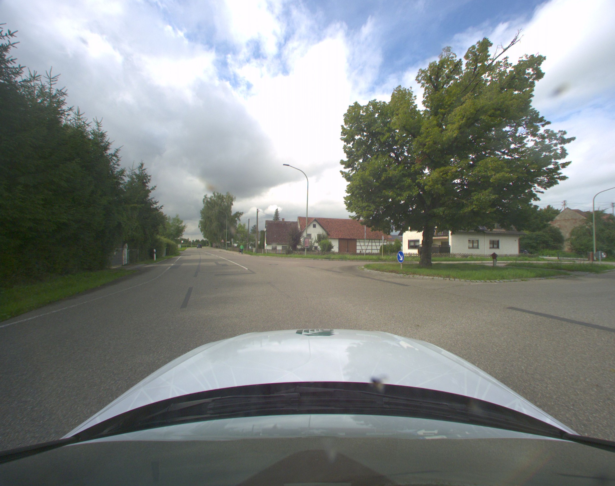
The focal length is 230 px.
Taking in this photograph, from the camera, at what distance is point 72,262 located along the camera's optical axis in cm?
1092

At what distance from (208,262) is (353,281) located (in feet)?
50.5

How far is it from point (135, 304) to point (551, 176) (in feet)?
54.2

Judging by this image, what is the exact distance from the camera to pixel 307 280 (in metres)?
9.71

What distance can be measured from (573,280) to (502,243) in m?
27.8

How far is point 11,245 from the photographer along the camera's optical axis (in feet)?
23.2

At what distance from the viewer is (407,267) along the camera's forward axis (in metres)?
13.5

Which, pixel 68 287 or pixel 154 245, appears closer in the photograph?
pixel 68 287

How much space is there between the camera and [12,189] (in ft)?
22.1

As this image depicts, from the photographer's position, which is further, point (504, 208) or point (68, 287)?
point (504, 208)

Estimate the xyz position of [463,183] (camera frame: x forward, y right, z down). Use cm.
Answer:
(1251, 823, -313)

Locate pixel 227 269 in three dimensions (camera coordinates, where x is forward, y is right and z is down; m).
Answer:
(14.49, -5.29, 1.72)

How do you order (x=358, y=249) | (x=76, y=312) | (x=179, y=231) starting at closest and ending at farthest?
(x=76, y=312) → (x=179, y=231) → (x=358, y=249)

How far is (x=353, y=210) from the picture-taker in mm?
12318

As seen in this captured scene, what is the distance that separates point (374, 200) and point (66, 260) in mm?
14974

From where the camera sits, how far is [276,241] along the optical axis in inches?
1895

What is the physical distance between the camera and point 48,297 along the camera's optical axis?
6777 millimetres

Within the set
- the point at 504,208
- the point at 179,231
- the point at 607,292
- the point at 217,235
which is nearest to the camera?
the point at 607,292

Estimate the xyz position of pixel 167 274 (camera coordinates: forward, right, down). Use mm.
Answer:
(12183, -7634, 1735)

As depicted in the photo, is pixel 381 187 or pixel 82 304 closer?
pixel 82 304

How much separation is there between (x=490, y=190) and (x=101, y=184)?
1998 centimetres

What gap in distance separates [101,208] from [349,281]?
11415 millimetres

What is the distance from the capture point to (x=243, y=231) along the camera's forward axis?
72.5 metres
